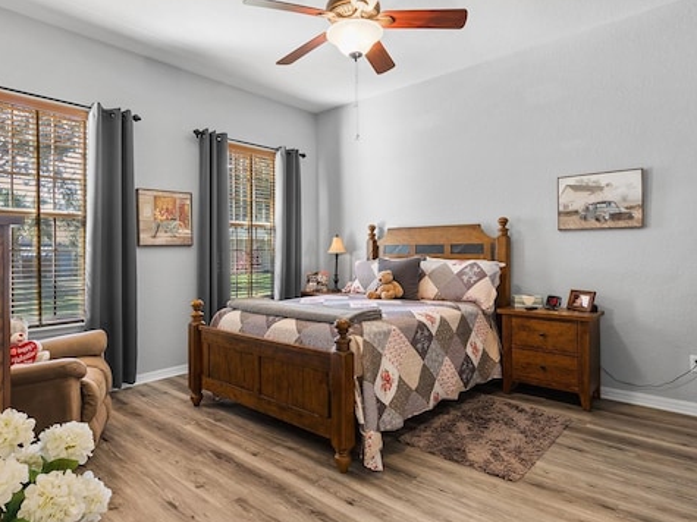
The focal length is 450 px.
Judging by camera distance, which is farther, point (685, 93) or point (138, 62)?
point (138, 62)

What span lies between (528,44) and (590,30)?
463 millimetres

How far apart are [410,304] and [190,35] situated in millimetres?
2782

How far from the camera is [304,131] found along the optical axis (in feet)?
18.1

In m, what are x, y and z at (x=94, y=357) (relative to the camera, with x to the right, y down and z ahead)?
(-1.70, 0.64, 3.03)

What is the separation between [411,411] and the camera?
2.79 metres

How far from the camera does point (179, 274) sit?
4.30 metres

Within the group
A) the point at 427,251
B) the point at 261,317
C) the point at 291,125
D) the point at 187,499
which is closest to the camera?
the point at 187,499

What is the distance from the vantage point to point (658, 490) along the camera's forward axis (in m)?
2.20

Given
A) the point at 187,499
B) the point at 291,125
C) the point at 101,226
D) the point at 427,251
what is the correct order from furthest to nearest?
the point at 291,125, the point at 427,251, the point at 101,226, the point at 187,499

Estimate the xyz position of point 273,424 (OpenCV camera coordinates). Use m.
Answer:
(-0.51, 1.10, 3.07)

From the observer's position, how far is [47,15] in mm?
3311

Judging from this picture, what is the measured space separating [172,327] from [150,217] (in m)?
1.05

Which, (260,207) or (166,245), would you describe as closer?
(166,245)

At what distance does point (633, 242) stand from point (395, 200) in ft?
7.40

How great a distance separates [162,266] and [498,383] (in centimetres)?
317

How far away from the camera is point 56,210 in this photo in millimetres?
3576

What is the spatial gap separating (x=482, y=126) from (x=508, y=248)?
1.17 metres

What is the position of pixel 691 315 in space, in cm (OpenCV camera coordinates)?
(241, 39, 320)

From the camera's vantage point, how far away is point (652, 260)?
11.0 feet

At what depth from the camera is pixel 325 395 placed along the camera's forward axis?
99.6 inches

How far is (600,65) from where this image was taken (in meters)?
3.55

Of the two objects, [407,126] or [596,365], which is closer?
[596,365]
